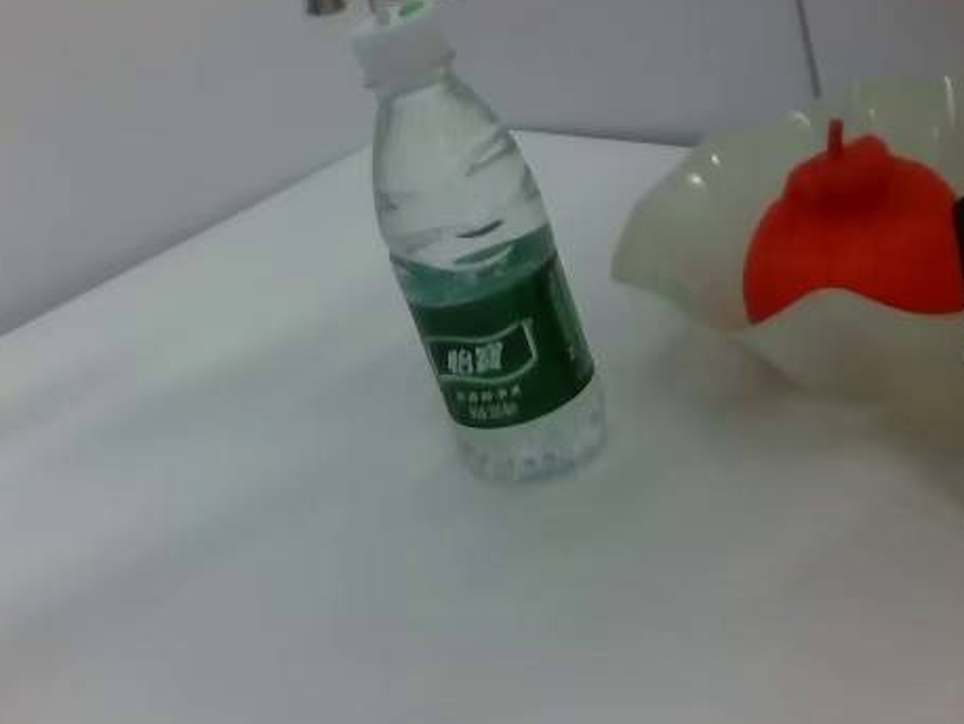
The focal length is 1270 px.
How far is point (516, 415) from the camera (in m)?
0.465
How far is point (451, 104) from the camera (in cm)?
43.2
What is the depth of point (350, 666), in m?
0.426
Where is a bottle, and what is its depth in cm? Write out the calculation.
Position in the image: (464, 226)
Endpoints: (393, 10), (548, 473)
Apparent size = √((548 − 393)² + (473 − 10)²) = 488 px
Physical size ≈ 17.6 cm
Distance = focal length × physical size / apparent size = 1270 × 17.6 / 488 = 45.8 cm
